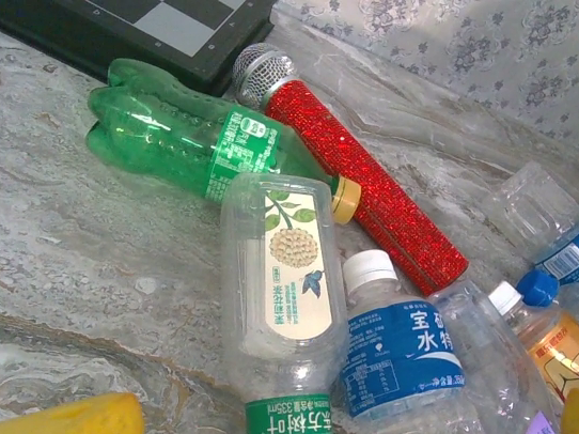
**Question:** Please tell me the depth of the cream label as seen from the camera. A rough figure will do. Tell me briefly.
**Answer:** Looks like 20 cm.

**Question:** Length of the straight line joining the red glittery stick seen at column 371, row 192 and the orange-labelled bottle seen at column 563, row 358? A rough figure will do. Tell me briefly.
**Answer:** Best guess: 16 cm.

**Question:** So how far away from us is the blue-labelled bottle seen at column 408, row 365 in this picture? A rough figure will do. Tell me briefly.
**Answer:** Around 20 cm.

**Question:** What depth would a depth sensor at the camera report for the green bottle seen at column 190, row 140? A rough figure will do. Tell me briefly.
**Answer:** Around 23 cm.

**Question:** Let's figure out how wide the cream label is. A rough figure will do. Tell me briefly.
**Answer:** 3 cm wide.

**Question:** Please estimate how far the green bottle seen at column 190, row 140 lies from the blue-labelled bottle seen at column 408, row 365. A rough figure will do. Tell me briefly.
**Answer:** The distance is about 16 cm.

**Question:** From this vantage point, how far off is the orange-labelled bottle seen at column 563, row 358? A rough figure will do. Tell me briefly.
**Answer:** I'd estimate 26 cm.

